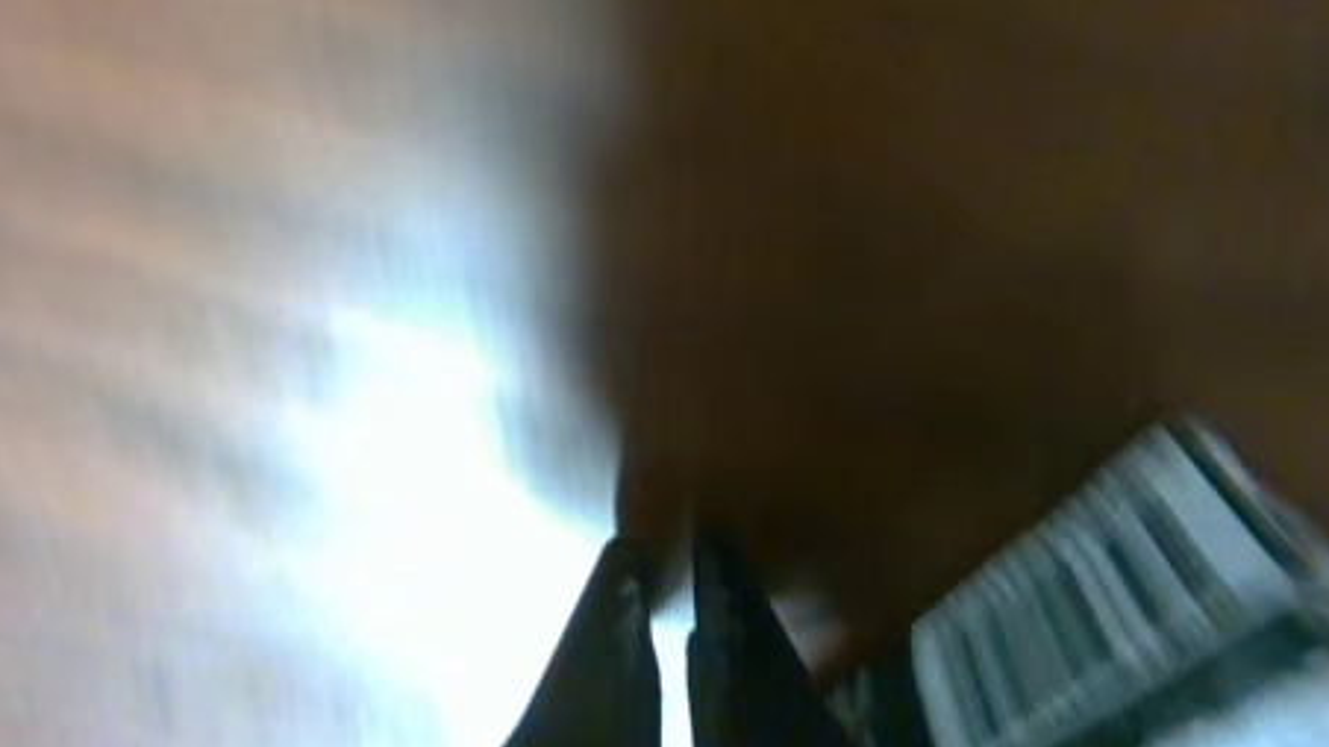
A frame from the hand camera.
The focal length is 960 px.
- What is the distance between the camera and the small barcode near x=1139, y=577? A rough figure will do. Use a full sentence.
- The small barcode near x=1139, y=577 is at a depth of 9 centimeters.
